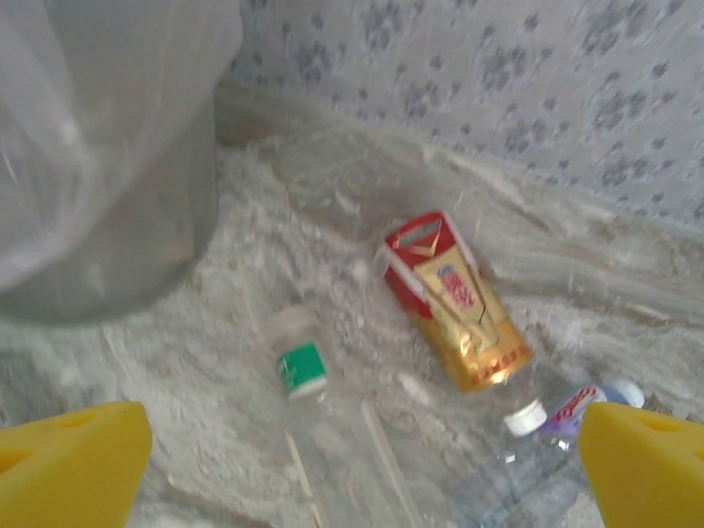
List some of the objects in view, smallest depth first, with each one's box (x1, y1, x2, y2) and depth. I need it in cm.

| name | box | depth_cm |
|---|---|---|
| clear plastic bottle | [270, 306, 424, 528] | 32.0 |
| red and gold carton | [378, 211, 532, 393] | 33.3 |
| clear plastic bottle | [450, 380, 645, 528] | 34.4 |

